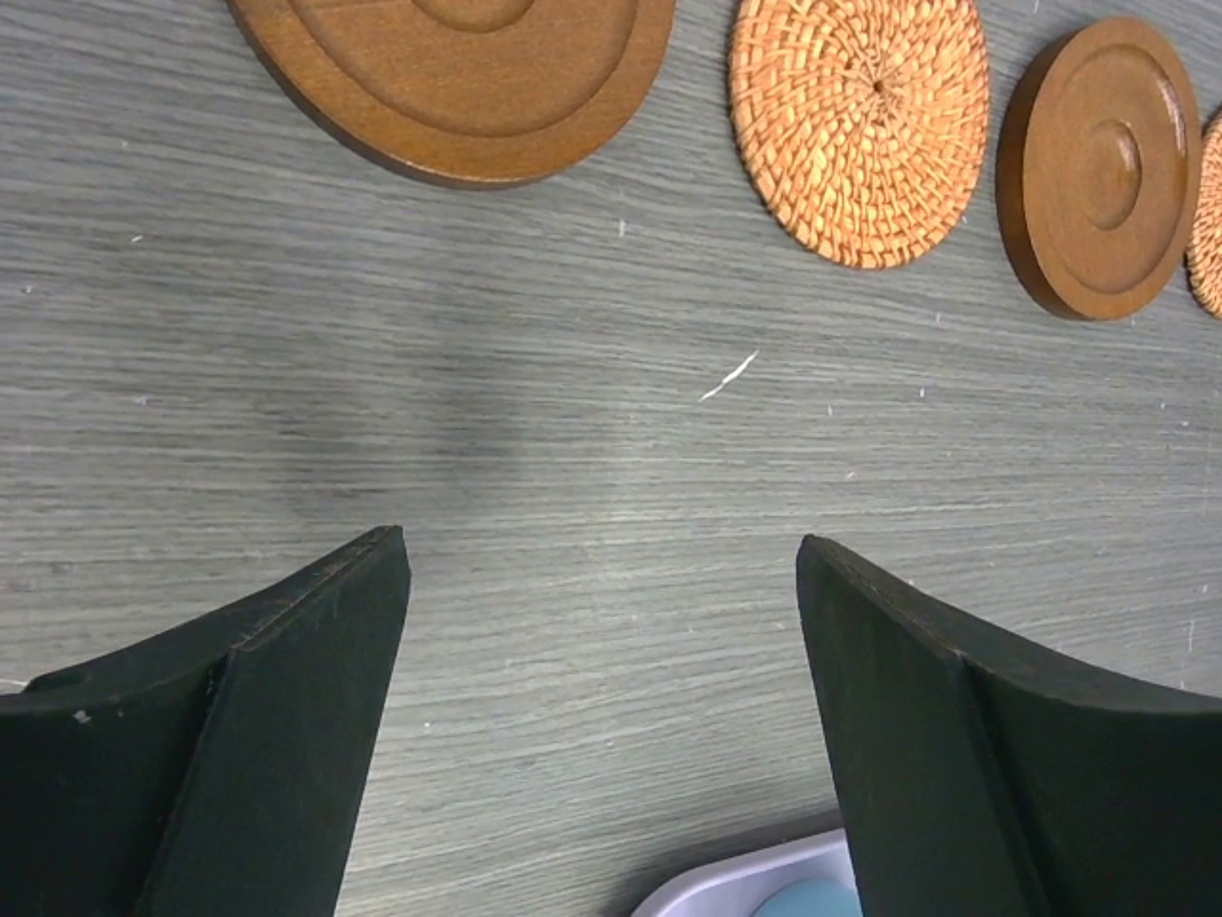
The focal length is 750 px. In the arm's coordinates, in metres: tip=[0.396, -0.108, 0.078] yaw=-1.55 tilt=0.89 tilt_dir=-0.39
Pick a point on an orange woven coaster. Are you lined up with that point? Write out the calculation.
Orange woven coaster: at (860, 96)
Going straight down, the gripper lands at: (503, 506)
Error right in the picture ≈ 0.111 m
Error up in the picture ≈ 0.124 m
Picture right, in the arm's axes = (cos(yaw), sin(yaw)) = (cos(-1.55), sin(-1.55)) = (0.021, -1.000)
Picture up, in the arm's axes = (-sin(yaw), cos(yaw)) = (1.000, 0.021)
Move = error right × picture right + error up × picture up = 0.111 × (0.021, -1.000) + 0.124 × (1.000, 0.021) = (0.126, -0.108) m
Target = tip + move = (0.396, -0.108) + (0.126, -0.108) = (0.522, -0.216) m
Distance to move = √(0.126² + (-0.108)²) = 0.166 m
Lined up (within 0.02 m)? 0.166 ≥ 0.02, so no
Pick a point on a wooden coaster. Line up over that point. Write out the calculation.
Wooden coaster: at (482, 94)
Going straight down, the gripper lands at: (503, 506)
Error right in the picture ≈ -0.010 m
Error up in the picture ≈ 0.101 m
Picture right, in the arm's axes = (cos(yaw), sin(yaw)) = (cos(-1.55), sin(-1.55)) = (0.021, -1.000)
Picture up, in the arm's axes = (-sin(yaw), cos(yaw)) = (1.000, 0.021)
Move = error right × picture right + error up × picture up = -0.010 × (0.021, -1.000) + 0.101 × (1.000, 0.021) = (0.101, 0.012) m
Target = tip + move = (0.396, -0.108) + (0.101, 0.012) = (0.497, -0.096) m
Distance to move = √(0.101² + 0.012²) = 0.102 m
Lined up to begin with (within 0.02 m)? 0.102 ≥ 0.02, so no
